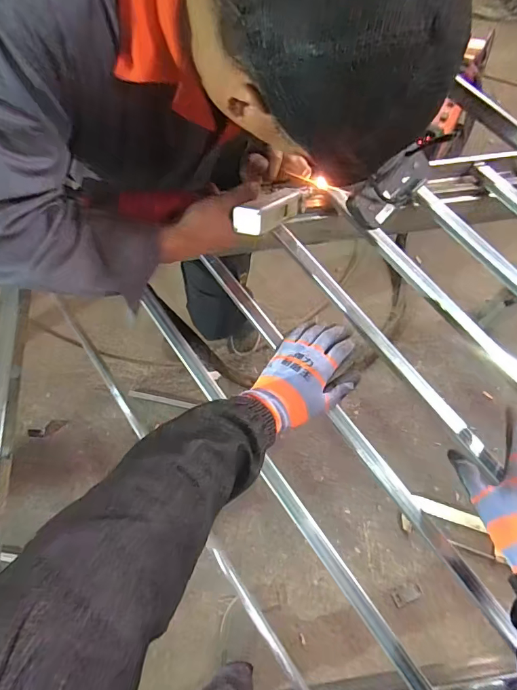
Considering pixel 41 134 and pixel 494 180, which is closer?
pixel 41 134

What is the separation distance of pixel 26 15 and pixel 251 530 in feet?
4.108

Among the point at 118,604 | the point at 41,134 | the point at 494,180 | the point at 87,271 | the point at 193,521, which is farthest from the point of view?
the point at 494,180

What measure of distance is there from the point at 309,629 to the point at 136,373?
924mm

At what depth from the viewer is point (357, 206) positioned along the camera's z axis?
1.569 feet

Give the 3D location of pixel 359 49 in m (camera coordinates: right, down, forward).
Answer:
(0.069, -0.202, 0.286)

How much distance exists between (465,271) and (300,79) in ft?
4.241

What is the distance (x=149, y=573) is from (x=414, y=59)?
40.7 centimetres

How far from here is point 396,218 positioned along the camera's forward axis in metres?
1.459

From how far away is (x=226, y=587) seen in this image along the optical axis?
1.201 metres

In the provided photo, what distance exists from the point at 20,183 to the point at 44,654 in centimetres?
40.6

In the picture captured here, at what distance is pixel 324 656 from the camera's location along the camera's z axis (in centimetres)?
113.7

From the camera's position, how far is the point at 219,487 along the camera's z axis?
387 millimetres

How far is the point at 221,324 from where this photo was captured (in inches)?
40.54

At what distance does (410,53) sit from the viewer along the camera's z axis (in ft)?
0.958

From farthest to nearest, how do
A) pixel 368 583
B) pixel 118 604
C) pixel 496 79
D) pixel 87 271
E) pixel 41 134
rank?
pixel 496 79 → pixel 368 583 → pixel 87 271 → pixel 41 134 → pixel 118 604

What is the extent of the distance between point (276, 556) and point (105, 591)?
43.39 inches

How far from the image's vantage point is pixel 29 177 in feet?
1.410

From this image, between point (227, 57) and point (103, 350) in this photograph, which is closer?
point (227, 57)

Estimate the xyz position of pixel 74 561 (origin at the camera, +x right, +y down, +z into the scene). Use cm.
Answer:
(-11.5, 13.6, 26.3)

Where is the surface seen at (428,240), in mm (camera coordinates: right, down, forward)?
(593, -364, 1459)

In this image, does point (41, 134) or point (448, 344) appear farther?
point (448, 344)

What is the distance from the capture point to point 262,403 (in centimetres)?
49.7
